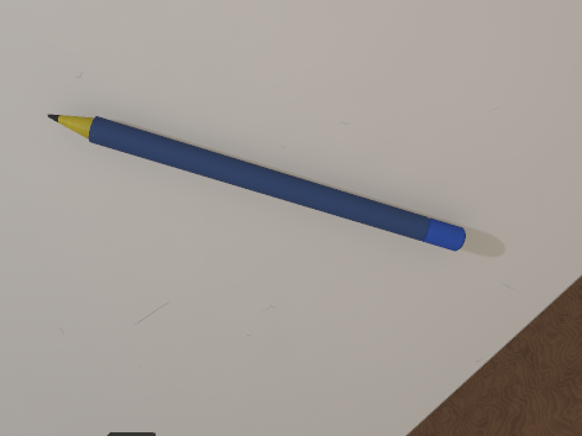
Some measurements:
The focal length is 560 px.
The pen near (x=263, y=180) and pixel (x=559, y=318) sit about 13.8 inches from each other.
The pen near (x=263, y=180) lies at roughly 6.9 inches from the camera.
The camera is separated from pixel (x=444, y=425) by 18.5 inches.
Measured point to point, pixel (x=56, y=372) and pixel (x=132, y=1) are 5.4 inches apart.
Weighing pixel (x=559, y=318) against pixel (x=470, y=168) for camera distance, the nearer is pixel (x=470, y=168).
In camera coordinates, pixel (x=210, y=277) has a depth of 7.8 inches.
